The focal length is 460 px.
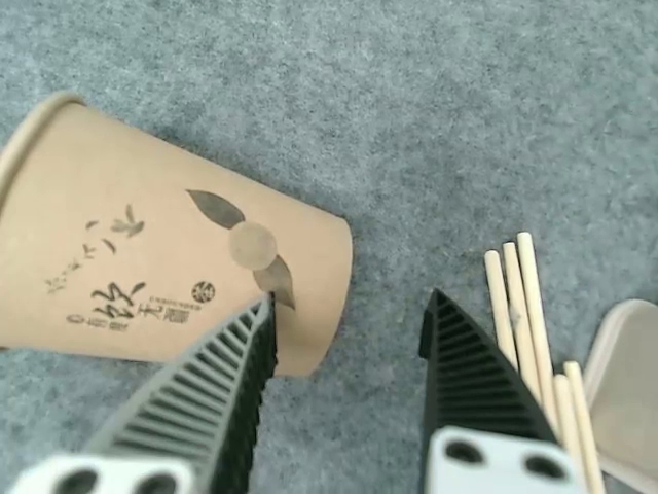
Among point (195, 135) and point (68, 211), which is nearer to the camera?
point (68, 211)

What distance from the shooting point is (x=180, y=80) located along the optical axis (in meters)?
0.197

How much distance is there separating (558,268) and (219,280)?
0.152m

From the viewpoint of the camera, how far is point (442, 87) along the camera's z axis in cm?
21.4

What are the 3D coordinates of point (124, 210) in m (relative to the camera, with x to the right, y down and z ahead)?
(-0.052, -0.010, 0.119)

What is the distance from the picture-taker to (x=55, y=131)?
11.6 centimetres

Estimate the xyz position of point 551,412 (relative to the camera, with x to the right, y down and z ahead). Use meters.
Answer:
(0.086, 0.062, 0.178)

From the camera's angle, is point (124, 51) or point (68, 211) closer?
point (68, 211)

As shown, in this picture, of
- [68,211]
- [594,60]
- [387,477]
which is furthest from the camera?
[594,60]

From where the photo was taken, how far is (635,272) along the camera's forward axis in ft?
0.682

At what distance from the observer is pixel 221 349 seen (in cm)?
10.5

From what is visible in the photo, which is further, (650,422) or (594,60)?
(594,60)

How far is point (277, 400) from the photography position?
0.175 metres

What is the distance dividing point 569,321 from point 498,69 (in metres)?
0.120

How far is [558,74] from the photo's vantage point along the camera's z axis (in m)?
0.225

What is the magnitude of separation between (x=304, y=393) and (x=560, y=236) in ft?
0.431

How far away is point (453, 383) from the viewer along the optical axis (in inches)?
3.78

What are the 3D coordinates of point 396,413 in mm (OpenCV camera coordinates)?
(27, 63, 180)

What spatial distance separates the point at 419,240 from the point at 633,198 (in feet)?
0.350

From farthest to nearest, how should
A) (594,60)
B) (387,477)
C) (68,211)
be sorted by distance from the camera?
(594,60), (387,477), (68,211)

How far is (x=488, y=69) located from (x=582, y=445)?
16.6 centimetres

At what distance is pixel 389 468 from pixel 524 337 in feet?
0.239

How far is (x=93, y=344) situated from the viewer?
0.414 ft
